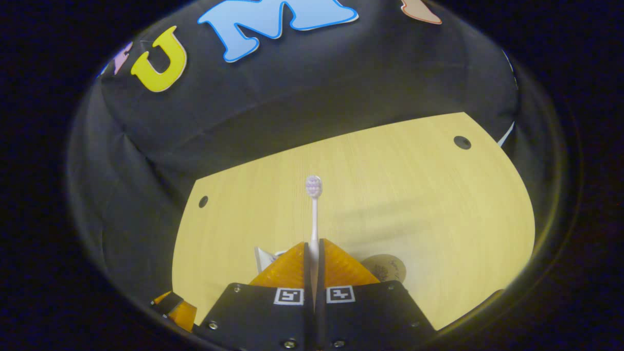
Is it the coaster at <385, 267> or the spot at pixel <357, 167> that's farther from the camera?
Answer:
The spot at pixel <357, 167>.
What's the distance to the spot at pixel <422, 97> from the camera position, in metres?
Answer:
Roughly 0.347 m.
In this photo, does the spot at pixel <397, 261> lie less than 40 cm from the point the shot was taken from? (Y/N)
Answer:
Y.
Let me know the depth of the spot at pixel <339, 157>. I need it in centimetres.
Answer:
Roughly 43.5 cm.
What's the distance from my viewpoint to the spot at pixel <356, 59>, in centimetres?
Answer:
Roughly 28.1 cm.
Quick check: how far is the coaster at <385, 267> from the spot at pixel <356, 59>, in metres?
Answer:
Roughly 0.489 m.
